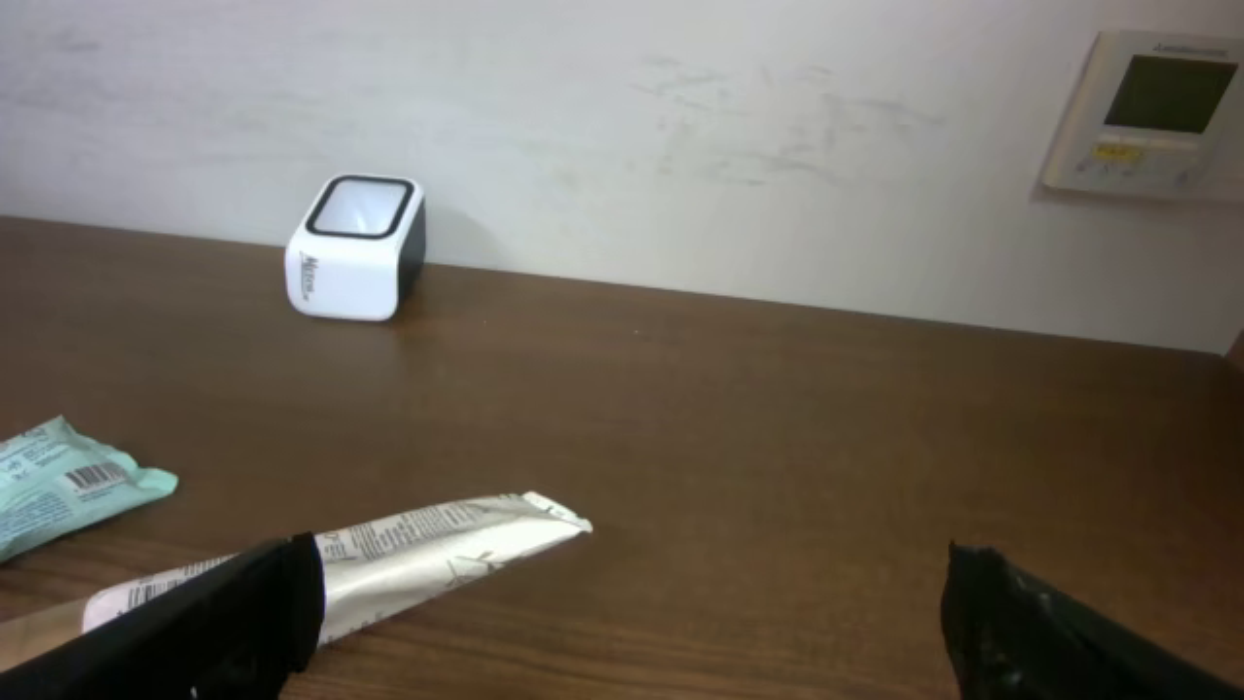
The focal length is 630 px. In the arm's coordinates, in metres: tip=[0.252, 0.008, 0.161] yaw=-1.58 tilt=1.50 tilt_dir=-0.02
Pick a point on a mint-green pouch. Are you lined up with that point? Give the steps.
Mint-green pouch: at (74, 483)
Spot straight below the gripper: below the picture
Offset right in the picture ≈ -0.252 m
Offset up in the picture ≈ 0.165 m
Picture right, in the arm's axes = (cos(yaw), sin(yaw)) = (cos(-1.58), sin(-1.58)) = (-0.009, -1.000)
Picture up, in the arm's axes = (-sin(yaw), cos(yaw)) = (1.000, -0.009)
Move = offset right × picture right + offset up × picture up = -0.252 × (-0.009, -1.000) + 0.165 × (1.000, -0.009) = (0.167, 0.251) m
Goal = tip + move = (0.252, 0.008) + (0.167, 0.251) = (0.419, 0.259) m
Length of the move = √(0.167² + 0.251²) = 0.301 m
Lined up (within 0.02 m)? 0.301 ≥ 0.02, so no
